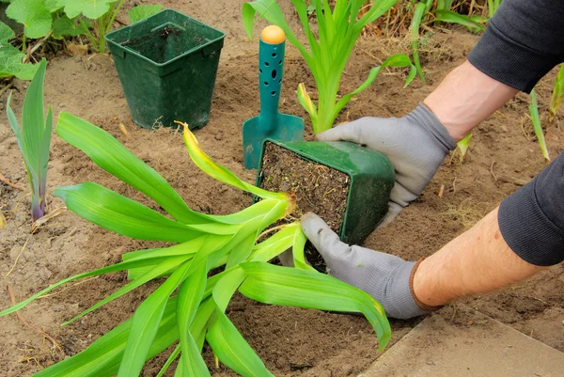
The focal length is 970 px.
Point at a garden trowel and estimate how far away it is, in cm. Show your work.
Position in the image: (269, 102)
Edges: (256, 168), (276, 27)
Apparent size = √((276 − 256)² + (168 − 27)²) = 142 px
Actual size ≈ 20.3 cm
Distance from the camera = focal length × actual size / apparent size = 970 × 20.3 / 142 = 138.7 cm
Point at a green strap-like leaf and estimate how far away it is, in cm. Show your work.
Position in the image: (124, 166)
Edges: (60, 117), (211, 221)
Apparent size = √((211 − 60)² + (221 − 117)²) = 183 px
Actual size ≈ 19.4 cm
Distance from the camera = focal length × actual size / apparent size = 970 × 19.4 / 183 = 102.8 cm
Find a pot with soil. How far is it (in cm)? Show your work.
Position in the image: (330, 185)
Edges: (262, 154), (386, 211)
Apparent size = √((386 − 262)² + (211 − 154)²) = 136 px
Actual size ≈ 17.2 cm
Distance from the camera = focal length × actual size / apparent size = 970 × 17.2 / 136 = 122.7 cm
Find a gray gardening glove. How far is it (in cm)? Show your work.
Position in the image: (401, 149)
Edges: (342, 124), (437, 168)
Apparent size = √((437 − 342)² + (168 − 124)²) = 105 px
Actual size ≈ 13.9 cm
Distance from the camera = focal length × actual size / apparent size = 970 × 13.9 / 105 = 128.4 cm
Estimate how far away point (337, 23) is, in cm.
134.9
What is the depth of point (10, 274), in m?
1.20
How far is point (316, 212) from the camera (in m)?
1.23
